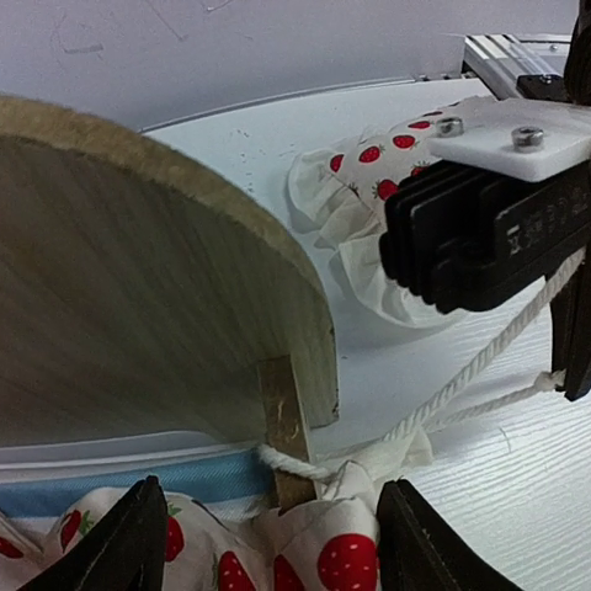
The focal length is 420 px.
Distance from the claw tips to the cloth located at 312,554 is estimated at 0.6 in.
